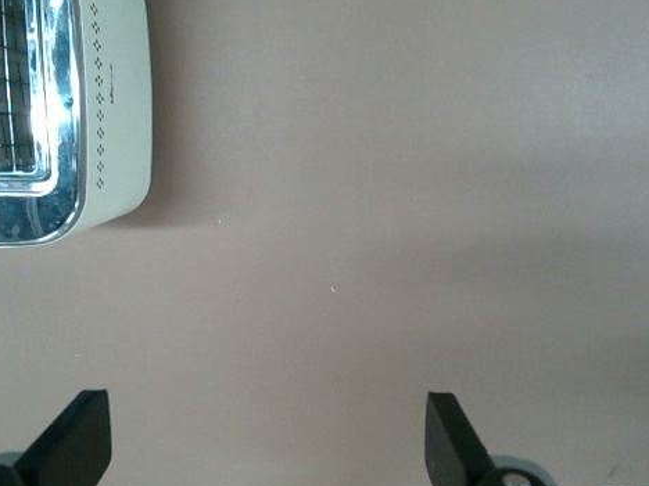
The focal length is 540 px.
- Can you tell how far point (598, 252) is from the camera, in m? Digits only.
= 0.568
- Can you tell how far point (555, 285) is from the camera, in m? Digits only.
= 0.575
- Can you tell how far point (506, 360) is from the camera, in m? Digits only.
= 0.591
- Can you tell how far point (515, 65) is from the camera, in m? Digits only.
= 0.533
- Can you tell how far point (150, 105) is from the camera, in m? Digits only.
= 0.518
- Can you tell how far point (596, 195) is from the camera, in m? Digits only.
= 0.557
